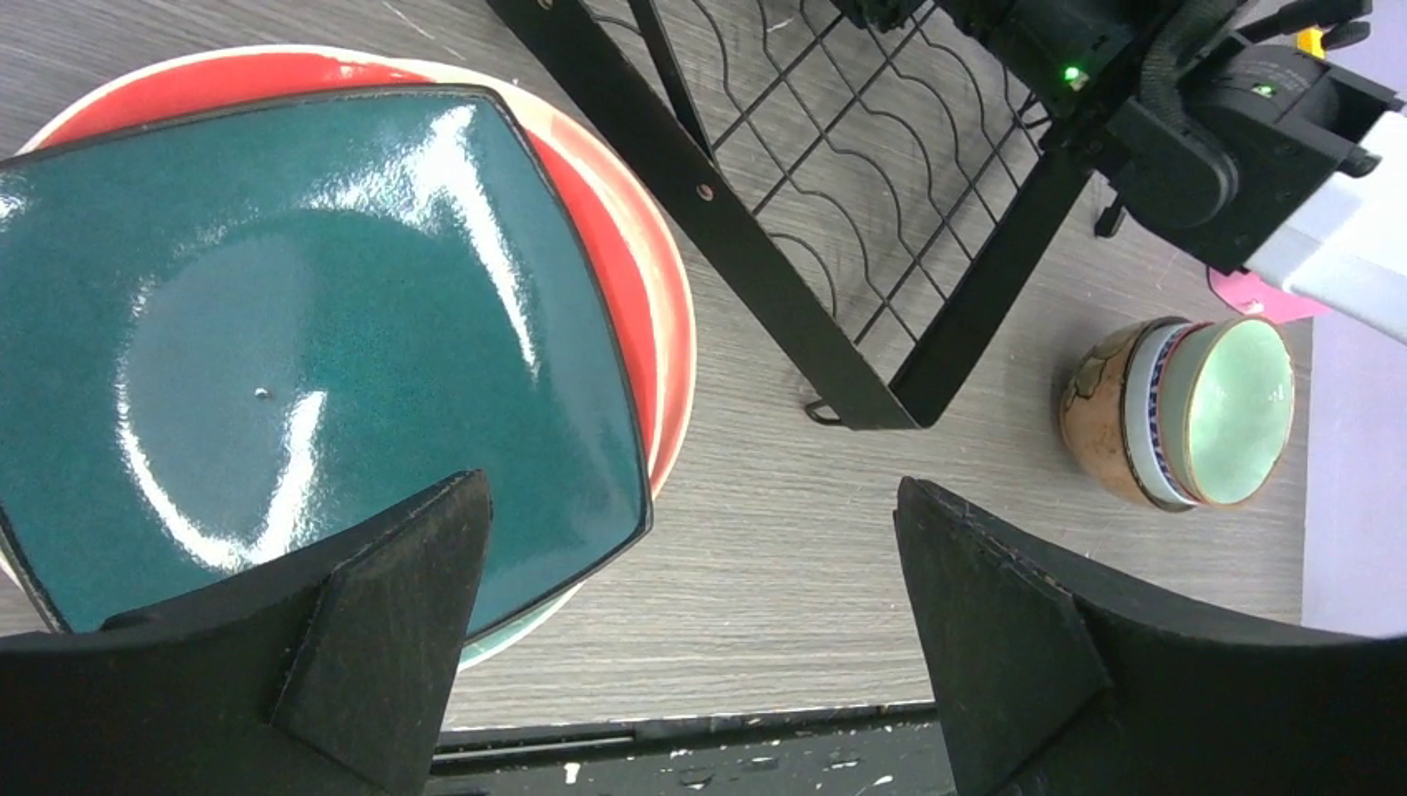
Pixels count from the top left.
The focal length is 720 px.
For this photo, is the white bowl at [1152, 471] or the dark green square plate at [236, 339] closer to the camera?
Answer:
The dark green square plate.
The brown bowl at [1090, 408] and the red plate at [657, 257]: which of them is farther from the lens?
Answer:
The brown bowl.
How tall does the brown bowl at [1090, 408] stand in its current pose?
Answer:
5.6 cm.
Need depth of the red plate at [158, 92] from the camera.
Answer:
21.2 cm.
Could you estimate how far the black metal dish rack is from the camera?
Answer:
43.0 cm.
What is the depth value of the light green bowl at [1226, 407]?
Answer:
43.2 cm.
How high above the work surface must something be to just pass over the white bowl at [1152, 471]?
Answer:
7.8 cm.
